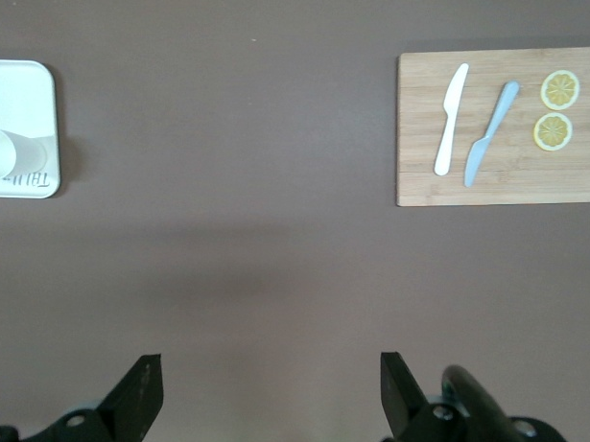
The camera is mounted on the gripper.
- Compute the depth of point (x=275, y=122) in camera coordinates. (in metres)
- About 0.603 m.
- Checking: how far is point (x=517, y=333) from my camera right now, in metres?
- Roughly 0.642 m.
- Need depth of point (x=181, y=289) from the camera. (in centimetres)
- It's roughly 64.7 cm from the lens.
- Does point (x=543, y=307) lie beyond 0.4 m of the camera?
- Yes.
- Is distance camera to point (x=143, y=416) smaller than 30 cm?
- Yes.
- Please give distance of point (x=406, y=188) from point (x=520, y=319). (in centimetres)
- Somewhere around 31.1 cm.
